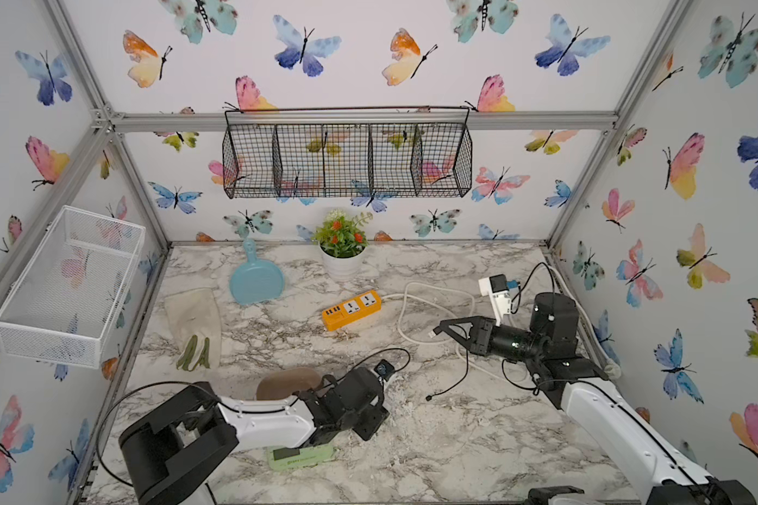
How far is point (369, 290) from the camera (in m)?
1.113
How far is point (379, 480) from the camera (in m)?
0.820
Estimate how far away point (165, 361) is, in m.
0.984
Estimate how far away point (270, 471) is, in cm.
82.4
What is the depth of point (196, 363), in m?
0.963
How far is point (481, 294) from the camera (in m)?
0.742
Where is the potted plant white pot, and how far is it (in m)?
(340, 269), 1.103 m
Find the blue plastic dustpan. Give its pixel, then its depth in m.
(254, 281), 1.131 m
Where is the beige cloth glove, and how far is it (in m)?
(191, 313), 1.064 m
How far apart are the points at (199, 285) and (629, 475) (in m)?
1.005
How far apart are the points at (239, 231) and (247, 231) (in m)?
0.023
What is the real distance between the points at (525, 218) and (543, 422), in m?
0.586
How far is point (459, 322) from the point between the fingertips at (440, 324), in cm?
4.0
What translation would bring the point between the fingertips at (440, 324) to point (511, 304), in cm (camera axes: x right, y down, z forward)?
11.1, -4.2, -5.4
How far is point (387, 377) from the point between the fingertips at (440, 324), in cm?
14.3
